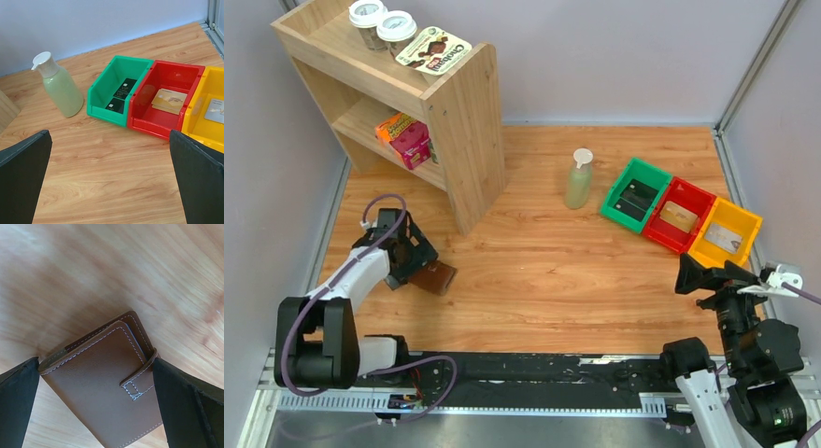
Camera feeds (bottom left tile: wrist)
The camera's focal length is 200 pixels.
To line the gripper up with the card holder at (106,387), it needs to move 0.008 m right.
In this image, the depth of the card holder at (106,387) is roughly 0.140 m.
